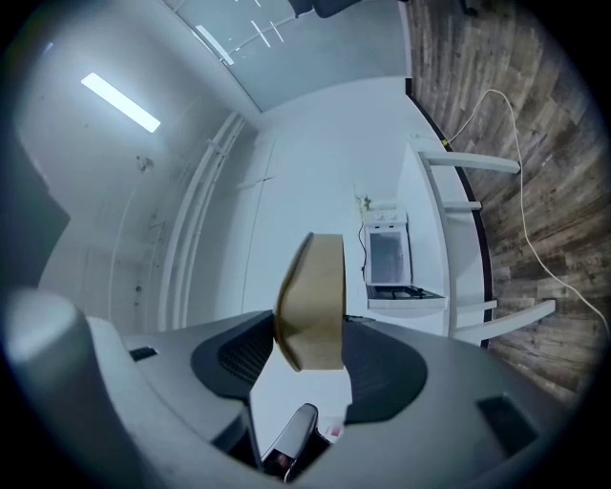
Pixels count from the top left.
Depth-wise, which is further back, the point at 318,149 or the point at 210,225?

point at 210,225

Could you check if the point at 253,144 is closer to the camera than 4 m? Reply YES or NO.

YES.

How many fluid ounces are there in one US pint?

16 US fluid ounces

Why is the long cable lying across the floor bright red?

The cable on the floor is not red; it is whitish.

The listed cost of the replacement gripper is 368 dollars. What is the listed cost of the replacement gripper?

The listed cost is 368 dollars.

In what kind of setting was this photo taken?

It was taken indoors, in a room with pale walls.

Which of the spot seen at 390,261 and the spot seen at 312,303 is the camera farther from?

spot seen at 390,261

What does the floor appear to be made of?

Wood or wood-look planks

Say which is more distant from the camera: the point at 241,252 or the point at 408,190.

point at 241,252

